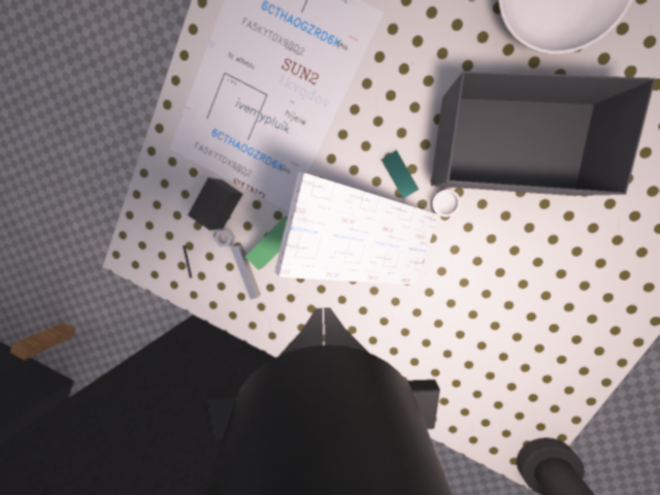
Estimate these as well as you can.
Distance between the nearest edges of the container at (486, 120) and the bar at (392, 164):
1.7 cm
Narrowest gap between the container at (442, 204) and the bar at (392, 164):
2.2 cm
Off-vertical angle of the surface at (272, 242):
90 degrees
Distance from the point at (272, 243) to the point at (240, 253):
5.9 cm
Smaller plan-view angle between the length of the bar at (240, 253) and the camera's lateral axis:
72 degrees
